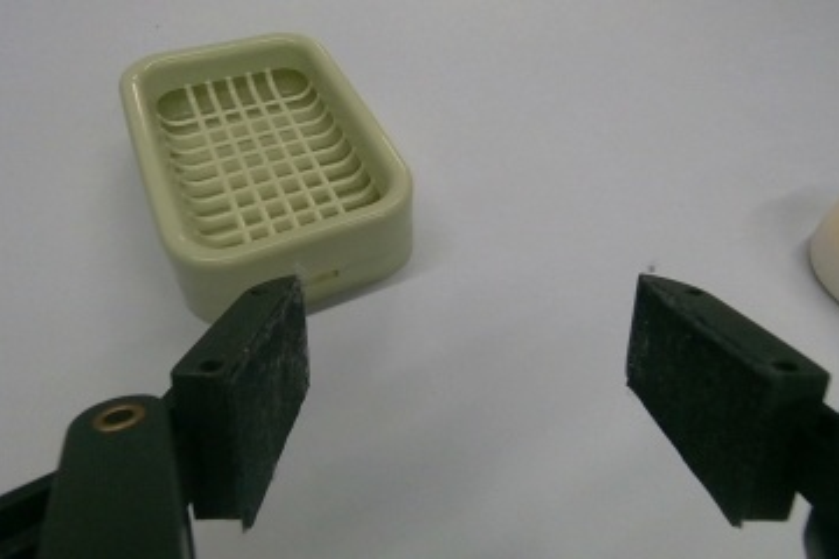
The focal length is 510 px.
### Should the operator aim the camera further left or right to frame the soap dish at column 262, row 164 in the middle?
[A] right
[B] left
B

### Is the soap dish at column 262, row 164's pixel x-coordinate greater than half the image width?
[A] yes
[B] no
B

